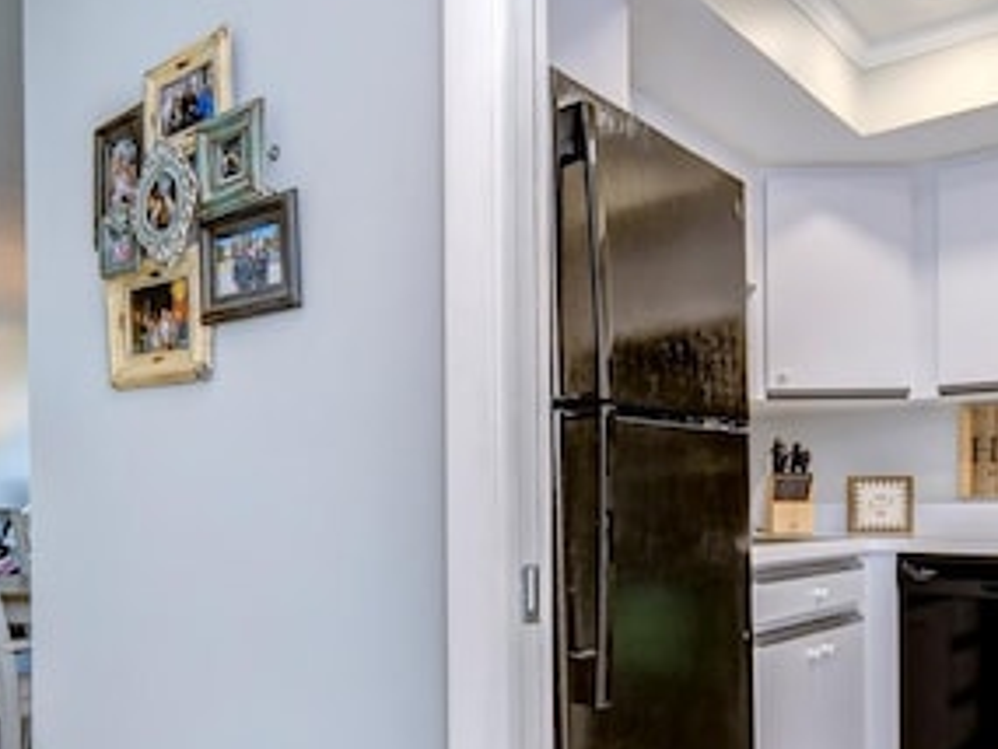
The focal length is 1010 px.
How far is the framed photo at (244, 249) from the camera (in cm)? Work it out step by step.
Edges: (252, 198), (252, 318)
Real size: about 18.9 cm
Size in pixels = 318 - 198 = 120 px
Depth = focal length * real size / size in pixels = 1010 * 18.9 / 120 = 159.1 cm
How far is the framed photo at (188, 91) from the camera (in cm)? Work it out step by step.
Edges: (227, 28), (149, 140)
Real size: about 23.1 cm
Size in pixels = sqrt((227 - 149)^2 + (140 - 28)^2) = 136 px
Depth = focal length * real size / size in pixels = 1010 * 23.1 / 136 = 171.6 cm
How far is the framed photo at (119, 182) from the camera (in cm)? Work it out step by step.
Edges: (119, 113), (118, 277)
Real size: about 29.8 cm
Size in pixels = sqrt((119 - 118)^2 + (277 - 113)^2) = 164 px
Depth = focal length * real size / size in pixels = 1010 * 29.8 / 164 = 183.5 cm
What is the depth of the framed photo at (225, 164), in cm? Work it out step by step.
Edges: (263, 99), (202, 215)
Real size: about 21.0 cm
Size in pixels = sqrt((263 - 202)^2 + (215 - 99)^2) = 131 px
Depth = focal length * real size / size in pixels = 1010 * 21.0 / 131 = 161.9 cm
